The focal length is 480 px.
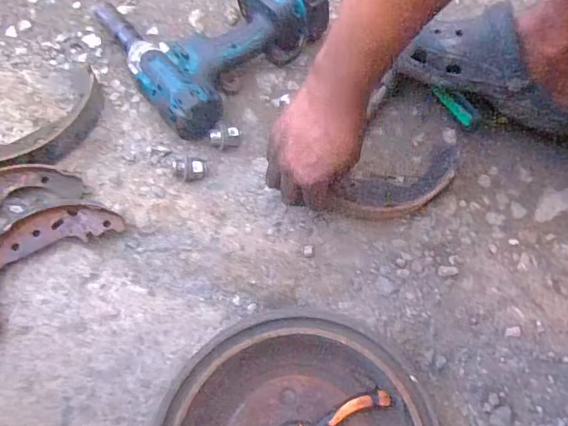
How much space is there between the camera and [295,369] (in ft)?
1.50

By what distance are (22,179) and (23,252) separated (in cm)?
8.2

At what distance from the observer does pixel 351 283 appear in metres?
0.51

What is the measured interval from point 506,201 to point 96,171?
0.46 metres

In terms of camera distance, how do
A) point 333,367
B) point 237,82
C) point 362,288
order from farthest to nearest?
point 237,82 → point 362,288 → point 333,367

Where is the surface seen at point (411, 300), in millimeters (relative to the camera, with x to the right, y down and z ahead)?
(133, 91, 497)

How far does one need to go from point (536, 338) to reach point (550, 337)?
0.01 meters

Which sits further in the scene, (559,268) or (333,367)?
(559,268)

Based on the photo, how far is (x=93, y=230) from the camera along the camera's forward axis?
1.656 feet

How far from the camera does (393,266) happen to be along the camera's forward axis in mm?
511

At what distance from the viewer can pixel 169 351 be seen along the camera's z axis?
1.540ft

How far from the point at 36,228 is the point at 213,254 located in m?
0.18

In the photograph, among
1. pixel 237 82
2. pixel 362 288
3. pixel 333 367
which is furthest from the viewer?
pixel 237 82

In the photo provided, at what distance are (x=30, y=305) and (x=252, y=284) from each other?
0.728 ft

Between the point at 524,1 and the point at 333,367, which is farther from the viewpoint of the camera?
the point at 524,1

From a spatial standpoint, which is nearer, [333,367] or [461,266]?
[333,367]

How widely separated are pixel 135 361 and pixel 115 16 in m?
0.40

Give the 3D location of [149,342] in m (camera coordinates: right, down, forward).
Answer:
(-0.131, 0.126, 0.475)

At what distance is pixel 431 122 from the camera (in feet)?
1.86

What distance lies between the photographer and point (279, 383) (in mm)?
455

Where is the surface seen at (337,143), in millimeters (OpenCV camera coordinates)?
(46, -59, 409)

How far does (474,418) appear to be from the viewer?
452mm

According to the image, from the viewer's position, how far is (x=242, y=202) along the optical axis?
541 mm
